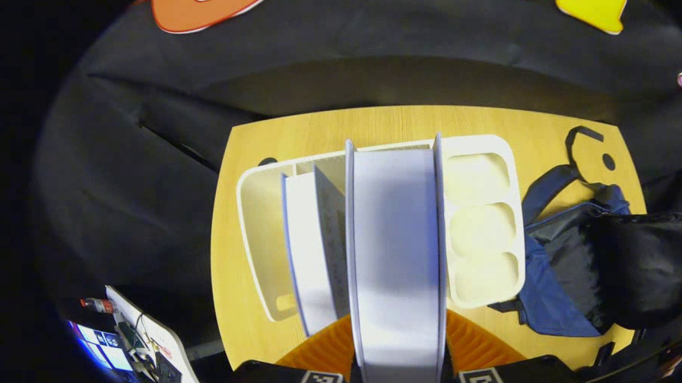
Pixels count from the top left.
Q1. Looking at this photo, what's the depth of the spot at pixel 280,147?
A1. 46.8 cm

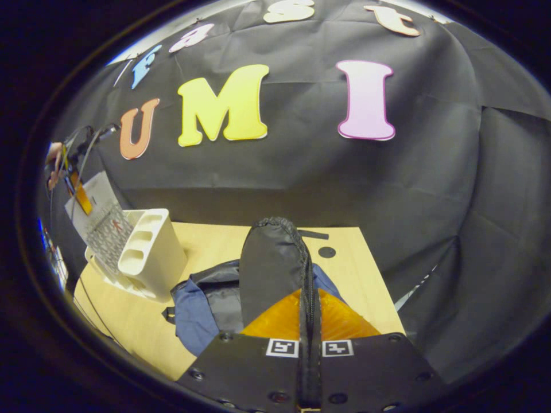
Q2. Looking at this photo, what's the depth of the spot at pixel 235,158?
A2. 61.7 cm

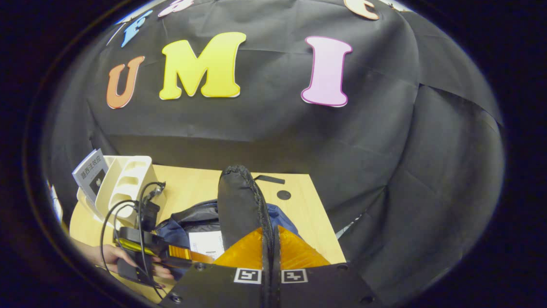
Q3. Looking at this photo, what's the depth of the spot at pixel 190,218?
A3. 37.8 cm

